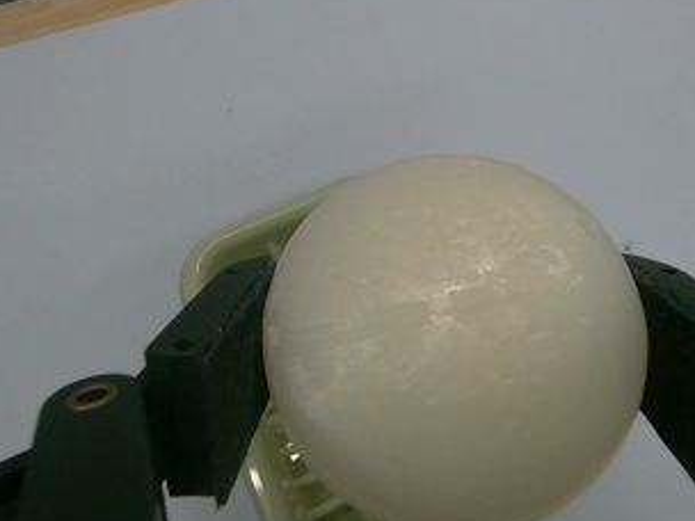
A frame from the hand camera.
Between the point at (634, 140) and the point at (396, 206), which is nearer the lens? Tell me briefly.
The point at (396, 206) is nearer.
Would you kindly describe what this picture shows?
A dark two-jawed gripper holds a smooth cream ball above a pale green slatted plastic container on a whitish surface.
Which one is farther, camera-wise: the point at (524, 12) or the point at (26, 291)? Tell me briefly.
The point at (524, 12) is the more distant one.
Which is nearer to us in this shot, the point at (21, 391) or the ball near (456, 341)? Tell me briefly.
That would be the ball near (456, 341).
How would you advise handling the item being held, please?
Grip it firmly but gently
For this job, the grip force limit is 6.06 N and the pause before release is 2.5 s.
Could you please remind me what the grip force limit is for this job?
The grip force limit is 6.06 N.
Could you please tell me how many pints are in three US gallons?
There are 24 US pints in three US gallons.
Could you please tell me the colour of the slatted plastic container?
Pale green
